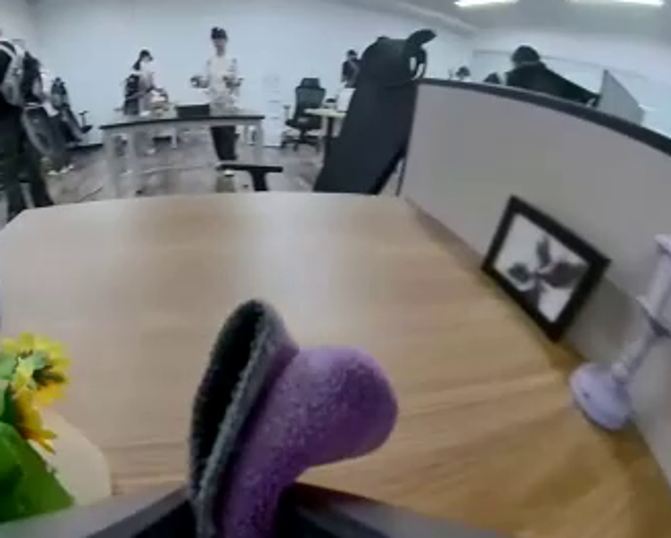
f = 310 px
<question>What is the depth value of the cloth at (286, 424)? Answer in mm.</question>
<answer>74 mm</answer>
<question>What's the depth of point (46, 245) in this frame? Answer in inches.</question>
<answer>12.9 in</answer>
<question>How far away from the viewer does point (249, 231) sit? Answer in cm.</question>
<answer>43.6 cm</answer>
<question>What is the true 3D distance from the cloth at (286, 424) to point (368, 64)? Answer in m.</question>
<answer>1.206 m</answer>
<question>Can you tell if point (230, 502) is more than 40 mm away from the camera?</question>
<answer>Yes</answer>
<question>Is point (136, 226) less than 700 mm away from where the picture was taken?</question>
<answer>Yes</answer>
